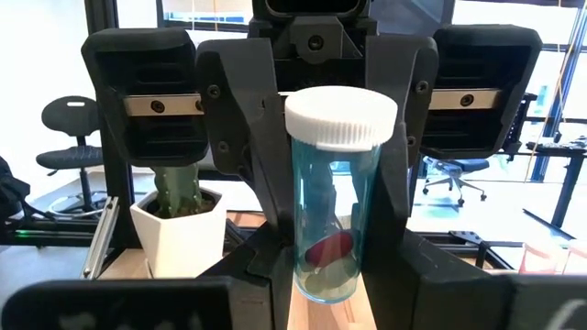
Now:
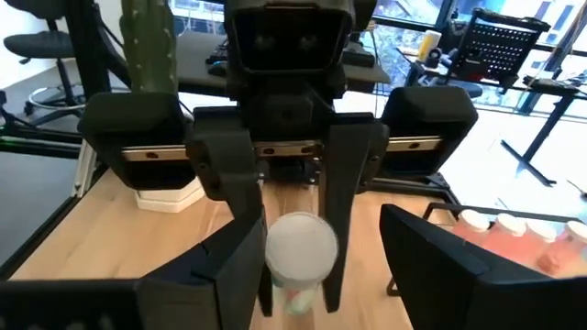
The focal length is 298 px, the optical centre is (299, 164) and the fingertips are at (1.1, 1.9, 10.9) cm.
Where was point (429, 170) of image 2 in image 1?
[489, 145]
